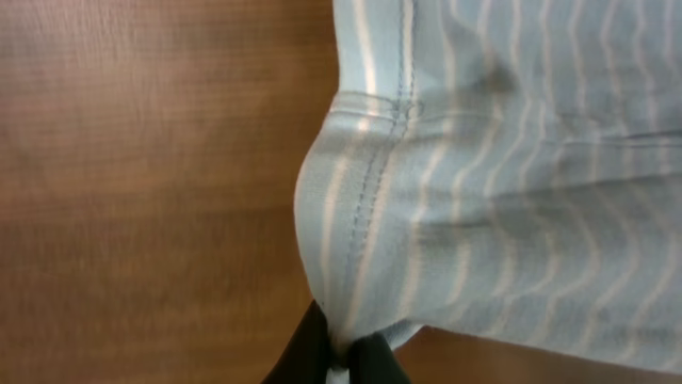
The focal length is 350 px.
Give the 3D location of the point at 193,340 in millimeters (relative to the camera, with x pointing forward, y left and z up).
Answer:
(147, 64, -63)

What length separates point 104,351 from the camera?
14.6 centimetres

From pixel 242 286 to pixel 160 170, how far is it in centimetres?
5.4

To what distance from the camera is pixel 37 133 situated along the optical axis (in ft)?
0.348

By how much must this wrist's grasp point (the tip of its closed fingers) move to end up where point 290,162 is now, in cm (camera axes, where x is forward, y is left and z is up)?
(2.1, 1.6, 4.4)

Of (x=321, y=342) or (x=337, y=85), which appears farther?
(x=337, y=85)

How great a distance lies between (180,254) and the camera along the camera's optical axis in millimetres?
128

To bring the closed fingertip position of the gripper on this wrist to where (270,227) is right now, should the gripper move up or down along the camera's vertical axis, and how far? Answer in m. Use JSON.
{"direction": "up", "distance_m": 0.021}

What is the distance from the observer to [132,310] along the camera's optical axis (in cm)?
13.8

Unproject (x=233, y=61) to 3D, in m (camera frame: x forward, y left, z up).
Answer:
(0.102, 0.032, 0.039)

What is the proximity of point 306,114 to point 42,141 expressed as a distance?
0.273 ft

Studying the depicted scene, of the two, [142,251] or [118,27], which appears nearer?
[118,27]

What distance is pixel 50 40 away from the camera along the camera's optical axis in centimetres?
9.6

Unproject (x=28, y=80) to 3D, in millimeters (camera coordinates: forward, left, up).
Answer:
(100, 91, 33)

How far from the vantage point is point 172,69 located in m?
0.101

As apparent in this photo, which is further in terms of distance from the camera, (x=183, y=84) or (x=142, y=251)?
(x=142, y=251)

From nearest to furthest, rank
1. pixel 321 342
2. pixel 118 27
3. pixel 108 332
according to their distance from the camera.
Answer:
pixel 321 342 < pixel 118 27 < pixel 108 332

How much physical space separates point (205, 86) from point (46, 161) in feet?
0.192

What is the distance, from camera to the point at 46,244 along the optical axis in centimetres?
12.3

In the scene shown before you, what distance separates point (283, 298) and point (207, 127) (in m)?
0.073

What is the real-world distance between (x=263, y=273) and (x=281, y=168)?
0.147 feet

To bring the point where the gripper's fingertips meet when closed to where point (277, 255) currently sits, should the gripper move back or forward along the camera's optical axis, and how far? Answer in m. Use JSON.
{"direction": "forward", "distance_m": 0.036}

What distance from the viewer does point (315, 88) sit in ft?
0.351

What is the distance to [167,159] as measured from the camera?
113mm

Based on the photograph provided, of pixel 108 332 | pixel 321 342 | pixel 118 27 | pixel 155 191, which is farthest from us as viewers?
pixel 108 332

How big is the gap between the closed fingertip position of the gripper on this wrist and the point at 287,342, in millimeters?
69

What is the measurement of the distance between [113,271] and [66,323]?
0.036m
